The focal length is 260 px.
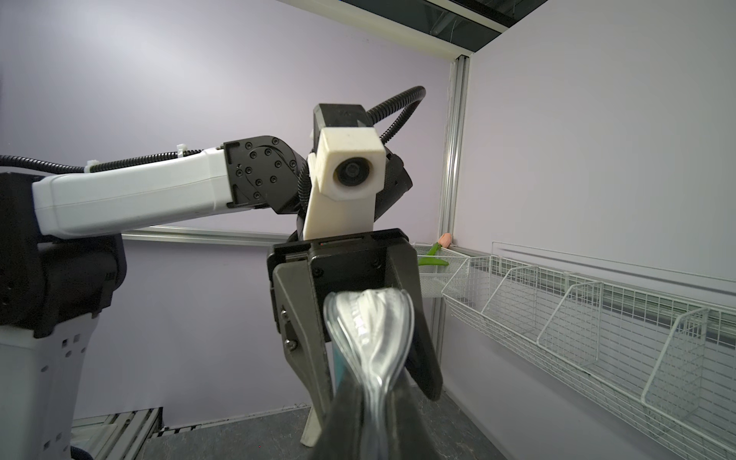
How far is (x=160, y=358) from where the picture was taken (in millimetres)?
593

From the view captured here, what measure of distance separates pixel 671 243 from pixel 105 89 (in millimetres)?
1027

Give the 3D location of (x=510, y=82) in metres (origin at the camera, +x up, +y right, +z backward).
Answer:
(0.320, 0.343, -0.630)

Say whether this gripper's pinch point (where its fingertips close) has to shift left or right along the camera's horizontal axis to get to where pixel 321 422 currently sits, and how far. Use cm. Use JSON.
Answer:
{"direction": "left", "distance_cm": 2.1}

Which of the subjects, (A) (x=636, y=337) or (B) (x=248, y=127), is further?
(B) (x=248, y=127)

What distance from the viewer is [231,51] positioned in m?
0.608

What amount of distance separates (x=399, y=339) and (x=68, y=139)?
788 millimetres

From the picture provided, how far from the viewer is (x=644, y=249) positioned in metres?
0.377

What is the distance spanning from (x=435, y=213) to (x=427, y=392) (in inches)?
28.53

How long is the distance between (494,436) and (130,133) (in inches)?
41.05

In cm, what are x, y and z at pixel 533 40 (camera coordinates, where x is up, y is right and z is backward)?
(38.3, 36.6, -57.6)

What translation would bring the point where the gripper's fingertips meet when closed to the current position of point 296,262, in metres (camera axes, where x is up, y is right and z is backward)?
(0.030, -0.042, -0.052)

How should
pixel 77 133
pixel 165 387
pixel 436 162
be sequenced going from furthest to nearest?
pixel 436 162
pixel 165 387
pixel 77 133

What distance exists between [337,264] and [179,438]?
658mm

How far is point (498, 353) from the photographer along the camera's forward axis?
62.7 centimetres

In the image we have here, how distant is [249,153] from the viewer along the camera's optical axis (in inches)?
8.35

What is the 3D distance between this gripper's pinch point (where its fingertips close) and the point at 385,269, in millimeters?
71

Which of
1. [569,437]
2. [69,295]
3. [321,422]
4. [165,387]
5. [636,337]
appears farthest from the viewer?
[165,387]

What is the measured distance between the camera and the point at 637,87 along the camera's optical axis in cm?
40.0

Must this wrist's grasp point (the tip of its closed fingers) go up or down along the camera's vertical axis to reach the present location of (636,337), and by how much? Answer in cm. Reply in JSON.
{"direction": "down", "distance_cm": 10.7}

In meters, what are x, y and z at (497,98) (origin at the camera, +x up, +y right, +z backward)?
(0.299, 0.328, -0.662)

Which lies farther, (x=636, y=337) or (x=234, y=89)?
(x=234, y=89)

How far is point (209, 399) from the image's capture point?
62.6 cm

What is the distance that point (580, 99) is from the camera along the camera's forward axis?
1.561 ft

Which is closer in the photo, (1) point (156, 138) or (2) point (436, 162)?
(1) point (156, 138)

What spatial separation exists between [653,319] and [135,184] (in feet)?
2.090

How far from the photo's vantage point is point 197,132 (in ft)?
1.956
